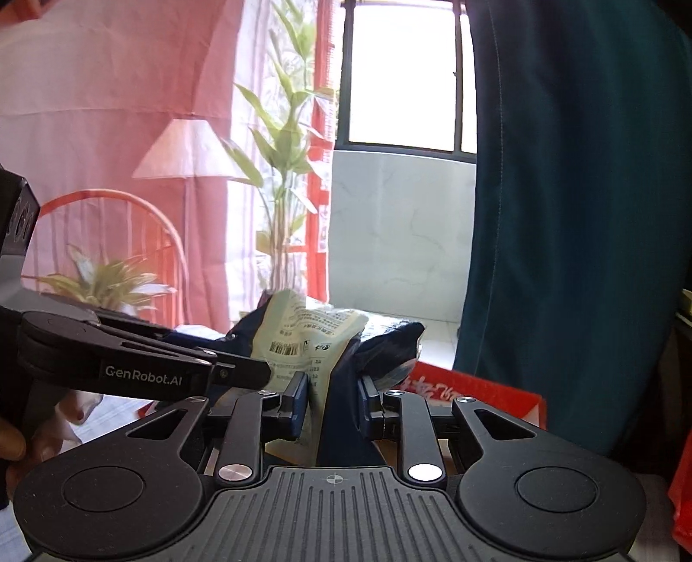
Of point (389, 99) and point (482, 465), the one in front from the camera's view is point (482, 465).
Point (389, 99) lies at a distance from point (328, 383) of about 2098 mm.
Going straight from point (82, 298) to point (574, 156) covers 730 mm.
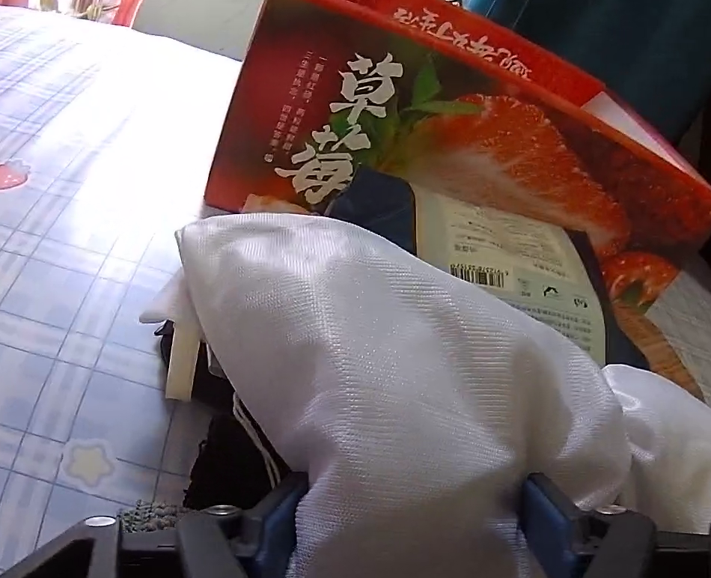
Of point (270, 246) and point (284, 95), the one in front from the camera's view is point (270, 246).
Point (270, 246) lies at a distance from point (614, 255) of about 256 mm.
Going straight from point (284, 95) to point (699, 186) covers 245 mm.
